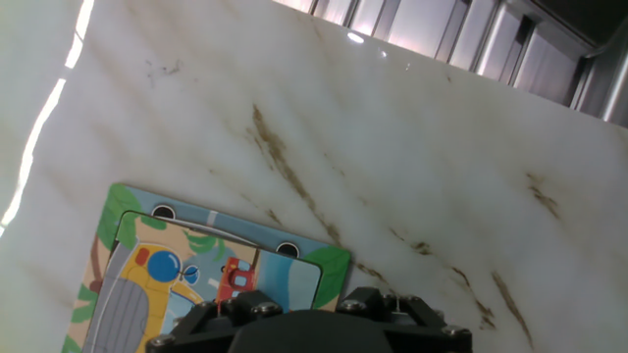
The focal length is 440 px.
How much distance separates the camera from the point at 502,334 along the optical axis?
0.860 ft

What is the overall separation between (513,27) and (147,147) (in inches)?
9.00

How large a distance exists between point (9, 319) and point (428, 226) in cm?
25.6

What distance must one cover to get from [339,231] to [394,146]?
6.1 cm

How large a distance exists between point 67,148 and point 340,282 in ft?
0.592

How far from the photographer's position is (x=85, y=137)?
0.867 ft

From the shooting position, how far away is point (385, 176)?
26.3 cm

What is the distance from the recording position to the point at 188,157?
26.4 cm

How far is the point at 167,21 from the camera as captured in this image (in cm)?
26.4

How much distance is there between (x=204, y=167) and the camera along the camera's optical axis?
10.38 inches

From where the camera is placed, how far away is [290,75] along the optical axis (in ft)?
0.865

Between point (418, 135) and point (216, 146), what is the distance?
0.395 ft

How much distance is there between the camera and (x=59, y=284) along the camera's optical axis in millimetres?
264

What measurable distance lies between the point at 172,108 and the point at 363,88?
0.114 m

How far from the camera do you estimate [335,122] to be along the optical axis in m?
0.263

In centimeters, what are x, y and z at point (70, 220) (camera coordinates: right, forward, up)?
(-14.6, 26.4, -2.8)

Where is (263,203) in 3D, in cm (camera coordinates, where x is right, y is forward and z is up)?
(-3.2, 26.4, -1.9)

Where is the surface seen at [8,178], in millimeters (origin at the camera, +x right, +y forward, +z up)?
(-184, 265, -4)
